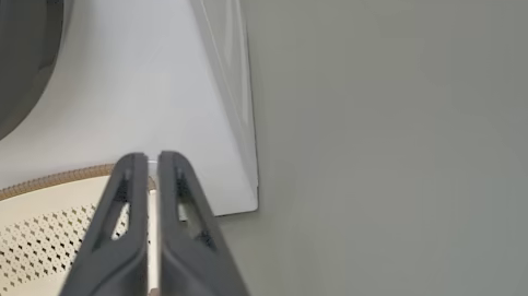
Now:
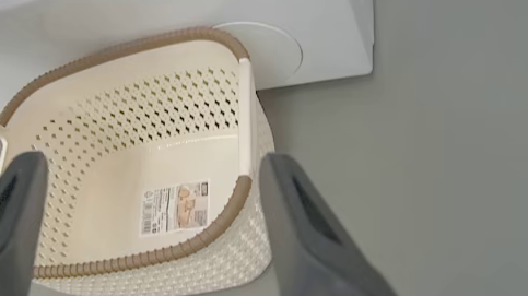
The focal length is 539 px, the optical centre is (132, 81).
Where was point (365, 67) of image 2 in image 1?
[251, 204]
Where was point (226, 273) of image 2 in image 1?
out of view
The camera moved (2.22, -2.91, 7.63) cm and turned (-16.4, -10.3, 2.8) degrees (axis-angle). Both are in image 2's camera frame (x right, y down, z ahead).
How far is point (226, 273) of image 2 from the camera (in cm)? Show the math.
Same point in image 1: out of view, so can't triangulate
Depth: about 41.2 cm
